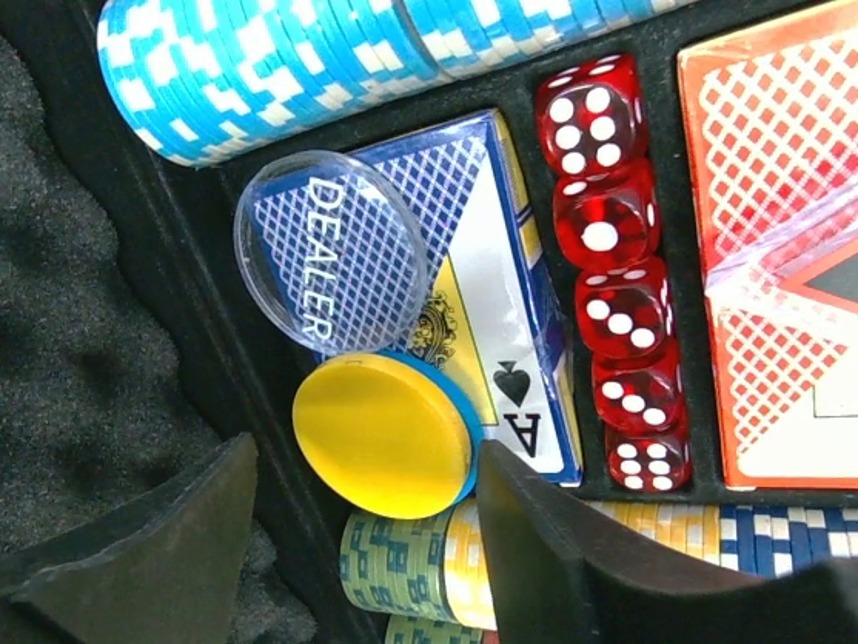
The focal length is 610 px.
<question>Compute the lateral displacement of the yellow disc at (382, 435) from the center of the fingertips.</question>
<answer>4 millimetres to the right</answer>
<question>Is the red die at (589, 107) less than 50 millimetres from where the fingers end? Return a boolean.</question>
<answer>False</answer>
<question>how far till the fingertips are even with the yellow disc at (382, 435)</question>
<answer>Roughly 8 millimetres</answer>
